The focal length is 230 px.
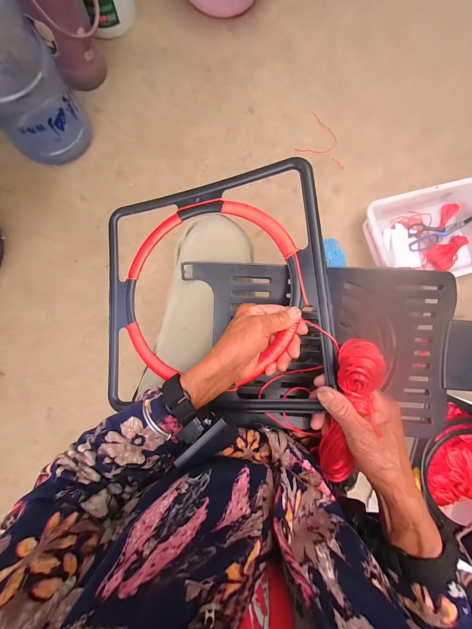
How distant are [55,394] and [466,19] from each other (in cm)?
236.5

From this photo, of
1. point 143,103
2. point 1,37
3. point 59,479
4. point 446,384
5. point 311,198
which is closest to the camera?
point 59,479

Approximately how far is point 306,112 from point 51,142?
0.88 metres

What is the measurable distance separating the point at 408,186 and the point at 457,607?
3.637 ft

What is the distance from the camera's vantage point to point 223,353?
0.26m

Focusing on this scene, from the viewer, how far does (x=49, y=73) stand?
1.962ft

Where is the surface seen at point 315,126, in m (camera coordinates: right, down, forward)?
(0.301, -0.717, 0.879)

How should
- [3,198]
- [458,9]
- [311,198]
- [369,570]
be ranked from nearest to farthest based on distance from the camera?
[369,570] → [311,198] → [3,198] → [458,9]

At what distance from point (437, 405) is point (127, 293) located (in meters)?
0.49

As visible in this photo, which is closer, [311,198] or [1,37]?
[311,198]

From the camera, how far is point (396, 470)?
0.23 m

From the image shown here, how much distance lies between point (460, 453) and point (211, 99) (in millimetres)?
1402

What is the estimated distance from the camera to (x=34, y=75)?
570 millimetres

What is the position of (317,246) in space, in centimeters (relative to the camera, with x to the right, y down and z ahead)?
(10.3, -8.7, 29.3)

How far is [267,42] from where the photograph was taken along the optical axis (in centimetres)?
91.9

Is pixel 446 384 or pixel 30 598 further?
pixel 446 384

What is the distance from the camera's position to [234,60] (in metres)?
0.87

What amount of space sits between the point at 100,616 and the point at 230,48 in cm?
140.7

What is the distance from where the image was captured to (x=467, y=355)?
1.085ft

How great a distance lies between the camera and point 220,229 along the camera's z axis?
0.33m

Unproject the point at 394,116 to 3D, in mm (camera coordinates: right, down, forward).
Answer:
(641, -803, 935)

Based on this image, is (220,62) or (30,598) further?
(220,62)

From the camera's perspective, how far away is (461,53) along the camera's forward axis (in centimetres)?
102.1
